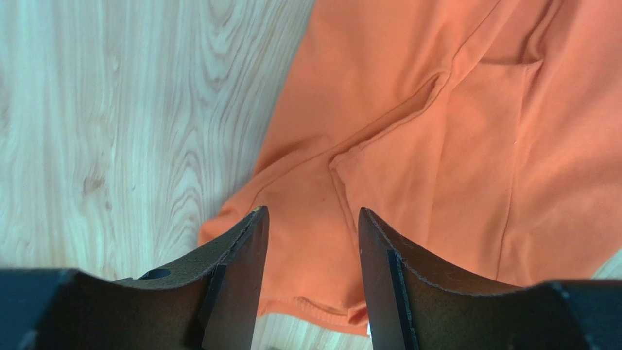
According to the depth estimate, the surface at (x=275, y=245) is 0.220 m from the camera.
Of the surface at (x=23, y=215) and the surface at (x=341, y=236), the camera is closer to the surface at (x=341, y=236).
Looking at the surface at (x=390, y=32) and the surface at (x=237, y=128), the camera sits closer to the surface at (x=390, y=32).
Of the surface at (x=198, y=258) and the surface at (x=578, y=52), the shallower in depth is the surface at (x=198, y=258).
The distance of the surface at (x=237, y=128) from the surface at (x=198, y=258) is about 0.137 m.
